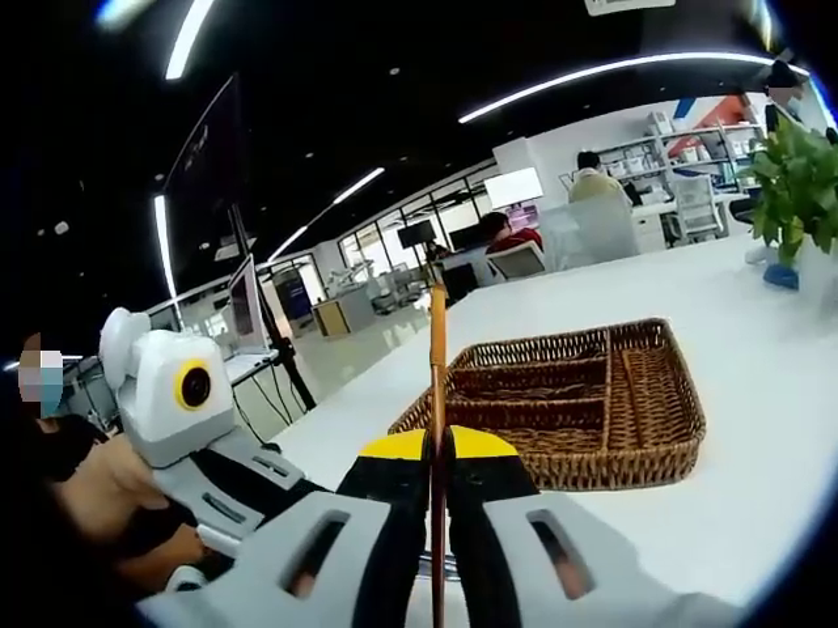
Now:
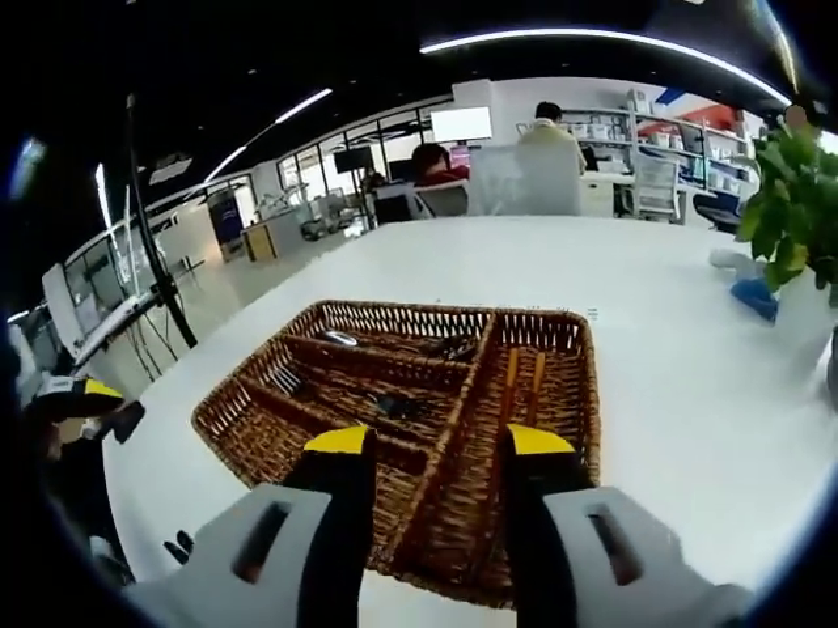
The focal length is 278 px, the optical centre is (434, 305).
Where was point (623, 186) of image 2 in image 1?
[668, 214]
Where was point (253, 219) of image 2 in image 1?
[320, 296]
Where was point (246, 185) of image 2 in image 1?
[309, 264]
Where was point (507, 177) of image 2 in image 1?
[567, 232]
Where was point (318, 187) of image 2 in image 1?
[383, 263]
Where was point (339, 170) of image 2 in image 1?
[405, 245]
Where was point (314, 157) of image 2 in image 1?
[374, 234]
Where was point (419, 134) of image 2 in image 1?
[471, 201]
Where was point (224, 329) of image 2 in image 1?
[358, 382]
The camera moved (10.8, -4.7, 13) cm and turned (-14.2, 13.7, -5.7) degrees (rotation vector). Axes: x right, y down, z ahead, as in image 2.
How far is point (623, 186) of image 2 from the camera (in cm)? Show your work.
In image 1: (668, 214)
Lens distortion: too large to triangulate
Depth by eye ≈ 217.0 cm
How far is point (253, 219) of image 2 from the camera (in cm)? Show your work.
In image 1: (320, 296)
Lens distortion: too large to triangulate
Depth by eye ≈ 500.2 cm
